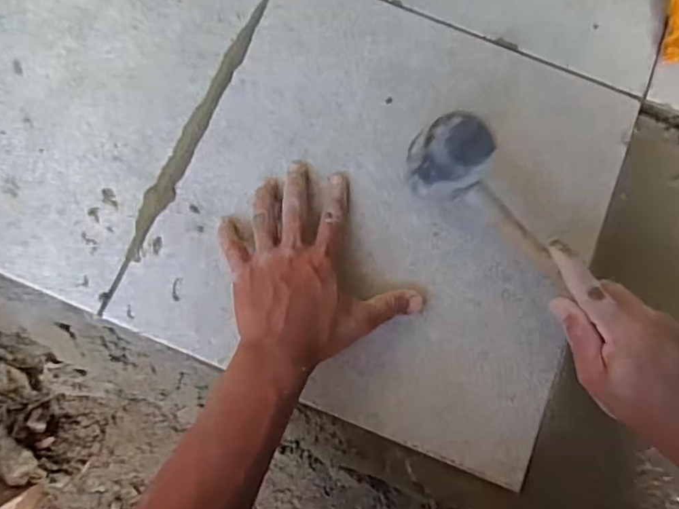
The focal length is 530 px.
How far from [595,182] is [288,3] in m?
0.364

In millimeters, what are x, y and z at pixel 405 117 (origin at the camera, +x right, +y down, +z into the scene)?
(68, -138, 521)

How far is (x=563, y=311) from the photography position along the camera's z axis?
0.422 metres

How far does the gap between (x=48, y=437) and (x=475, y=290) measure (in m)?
0.439

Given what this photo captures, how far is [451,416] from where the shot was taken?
470mm

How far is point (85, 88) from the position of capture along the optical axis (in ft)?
1.773

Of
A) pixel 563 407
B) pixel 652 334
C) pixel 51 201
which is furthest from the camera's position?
pixel 51 201

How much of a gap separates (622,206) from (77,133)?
1.759 ft

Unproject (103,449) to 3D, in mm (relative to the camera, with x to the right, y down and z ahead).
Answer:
(-228, 189, 553)

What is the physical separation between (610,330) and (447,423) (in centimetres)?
16.3

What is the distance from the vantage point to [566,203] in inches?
19.74

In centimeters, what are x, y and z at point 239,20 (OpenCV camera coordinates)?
(-10.2, -24.5, 54.8)

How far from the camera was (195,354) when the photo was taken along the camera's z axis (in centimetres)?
49.3

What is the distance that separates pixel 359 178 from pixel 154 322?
0.230m

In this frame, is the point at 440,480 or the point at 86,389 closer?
the point at 440,480

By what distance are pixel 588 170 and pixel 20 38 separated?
588mm

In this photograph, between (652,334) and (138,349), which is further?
(138,349)

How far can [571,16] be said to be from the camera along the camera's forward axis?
53.5 cm

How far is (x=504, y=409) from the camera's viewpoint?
466 millimetres

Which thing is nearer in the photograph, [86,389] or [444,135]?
[444,135]

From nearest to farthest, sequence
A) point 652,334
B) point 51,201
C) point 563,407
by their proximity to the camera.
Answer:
point 652,334 < point 563,407 < point 51,201

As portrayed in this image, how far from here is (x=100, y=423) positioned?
1.830 ft

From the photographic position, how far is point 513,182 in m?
0.506
